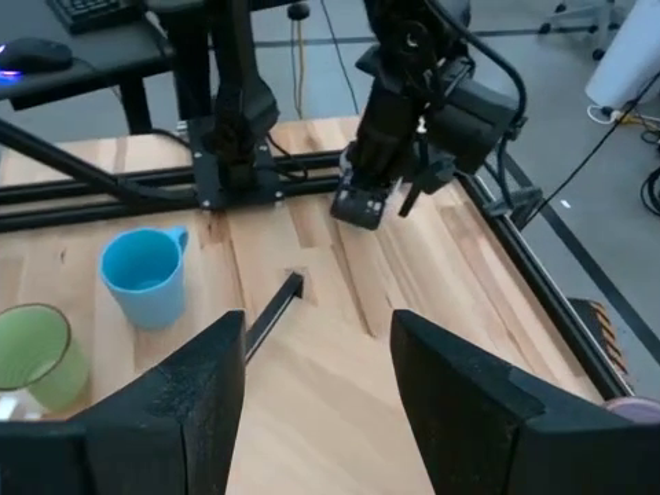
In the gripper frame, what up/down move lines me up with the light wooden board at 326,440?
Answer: down by 19.6 cm
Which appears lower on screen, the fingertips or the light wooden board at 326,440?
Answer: the light wooden board at 326,440
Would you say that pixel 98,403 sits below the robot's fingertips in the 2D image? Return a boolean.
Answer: true
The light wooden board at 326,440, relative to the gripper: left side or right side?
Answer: right
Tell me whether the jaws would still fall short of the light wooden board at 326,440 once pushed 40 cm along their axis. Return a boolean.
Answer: false
